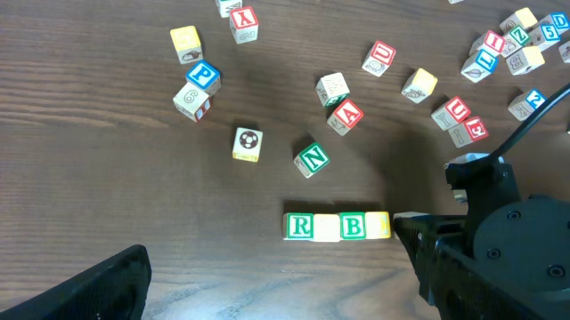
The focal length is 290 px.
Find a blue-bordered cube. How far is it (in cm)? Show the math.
Pixel: (202, 76)
Edge pixels: (192, 68), (218, 87)
Size in the image = sqrt((218 - 192)^2 + (87 - 68)^2) = 32 px
True size ≈ 3.7 cm
Distance from the camera = focal length * true size / size in the image = 290 * 3.7 / 32 = 33.5 cm
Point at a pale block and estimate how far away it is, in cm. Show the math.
Pixel: (244, 23)
Edge pixels: (230, 28), (257, 22)
Size in the image = sqrt((257 - 230)^2 + (28 - 22)^2) = 28 px
True size ≈ 3.6 cm
Distance from the camera = focal length * true size / size in the image = 290 * 3.6 / 28 = 37.3 cm
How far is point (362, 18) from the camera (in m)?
0.44
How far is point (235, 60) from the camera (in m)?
0.39
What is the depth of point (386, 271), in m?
0.35
